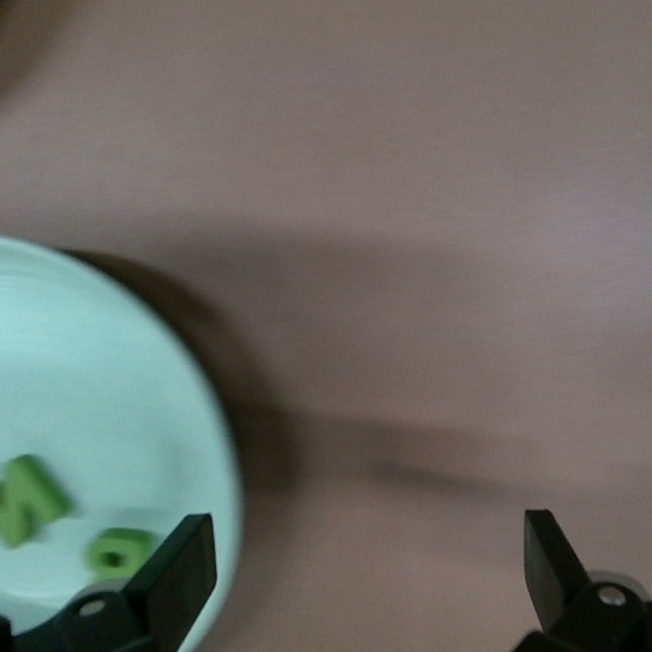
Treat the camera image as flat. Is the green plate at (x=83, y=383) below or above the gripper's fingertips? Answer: above
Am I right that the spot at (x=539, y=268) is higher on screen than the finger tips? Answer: yes
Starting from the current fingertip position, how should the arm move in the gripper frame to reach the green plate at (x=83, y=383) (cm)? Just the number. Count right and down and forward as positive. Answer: (-12.0, -3.1, 5.4)
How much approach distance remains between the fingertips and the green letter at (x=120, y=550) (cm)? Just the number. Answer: 5.0
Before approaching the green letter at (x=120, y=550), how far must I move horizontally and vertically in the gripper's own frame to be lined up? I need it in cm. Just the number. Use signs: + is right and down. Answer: (-10.7, 3.9)
